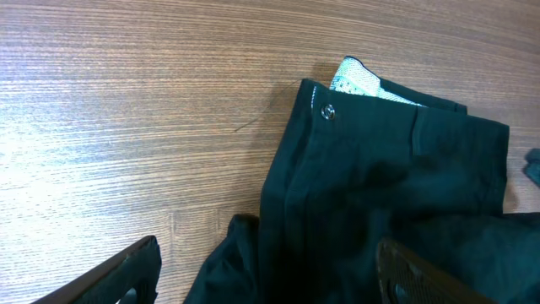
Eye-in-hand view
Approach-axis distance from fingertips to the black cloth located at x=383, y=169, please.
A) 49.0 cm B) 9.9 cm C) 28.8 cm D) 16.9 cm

D

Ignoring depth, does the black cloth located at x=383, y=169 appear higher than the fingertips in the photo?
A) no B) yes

B

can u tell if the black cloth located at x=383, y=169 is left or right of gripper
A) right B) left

A

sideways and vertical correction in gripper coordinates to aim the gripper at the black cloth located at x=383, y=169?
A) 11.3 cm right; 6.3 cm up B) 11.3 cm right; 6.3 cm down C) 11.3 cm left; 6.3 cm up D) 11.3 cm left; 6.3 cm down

B

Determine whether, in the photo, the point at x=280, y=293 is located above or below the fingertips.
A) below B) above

A

